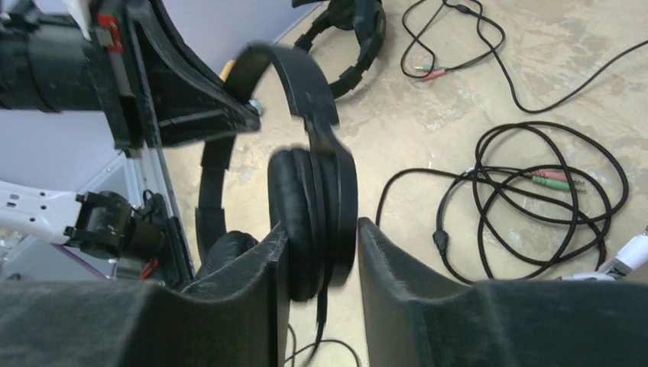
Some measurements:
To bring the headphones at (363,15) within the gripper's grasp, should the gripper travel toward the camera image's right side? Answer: yes
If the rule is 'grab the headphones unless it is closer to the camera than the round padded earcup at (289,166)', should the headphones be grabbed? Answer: yes
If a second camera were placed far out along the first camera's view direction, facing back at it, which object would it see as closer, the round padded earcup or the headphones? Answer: the headphones
